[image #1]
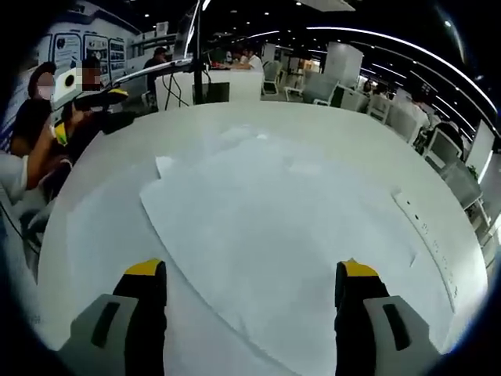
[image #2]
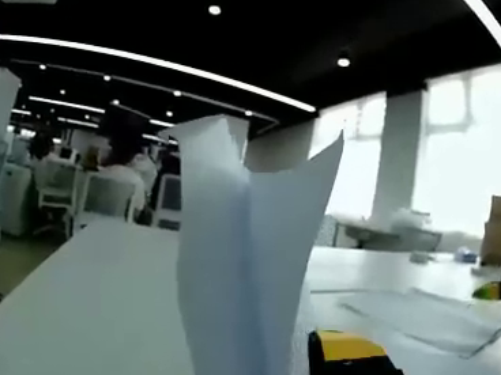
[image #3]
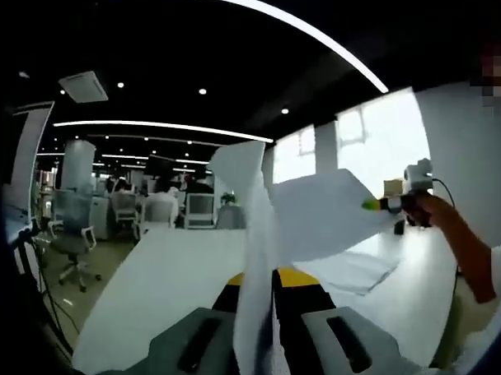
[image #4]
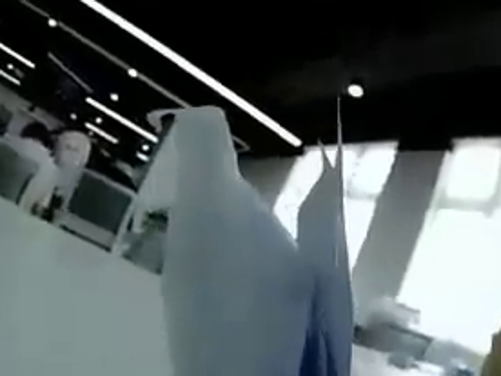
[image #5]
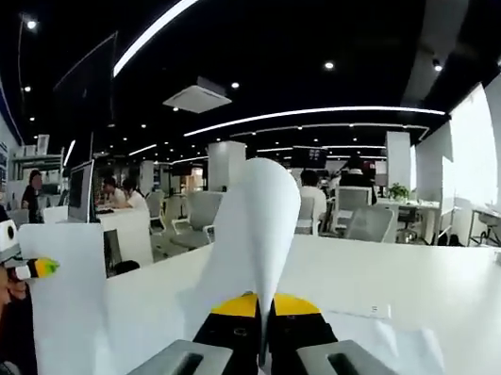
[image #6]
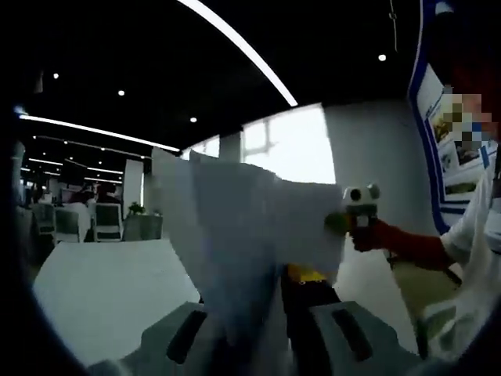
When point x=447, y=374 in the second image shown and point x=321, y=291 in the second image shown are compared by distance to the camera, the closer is point x=447, y=374 in the second image shown.
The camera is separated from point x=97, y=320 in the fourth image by 37.8 centimetres.
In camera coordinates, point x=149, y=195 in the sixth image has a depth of 536.8 centimetres.
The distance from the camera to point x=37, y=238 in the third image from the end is 63.9 centimetres.
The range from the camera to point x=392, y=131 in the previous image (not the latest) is 441.3 centimetres.
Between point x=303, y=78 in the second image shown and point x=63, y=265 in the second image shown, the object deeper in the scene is point x=303, y=78 in the second image shown.
